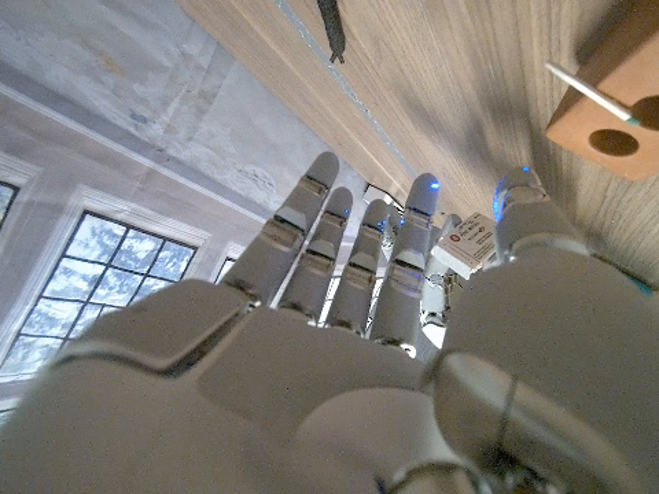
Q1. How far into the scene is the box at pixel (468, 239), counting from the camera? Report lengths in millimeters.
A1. 227

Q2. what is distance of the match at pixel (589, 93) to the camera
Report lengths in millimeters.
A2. 117

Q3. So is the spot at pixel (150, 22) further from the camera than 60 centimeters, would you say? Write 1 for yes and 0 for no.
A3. 0

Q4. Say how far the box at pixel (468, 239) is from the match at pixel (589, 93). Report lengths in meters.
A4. 0.123

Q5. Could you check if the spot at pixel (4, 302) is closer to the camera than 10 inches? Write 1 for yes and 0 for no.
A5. 0

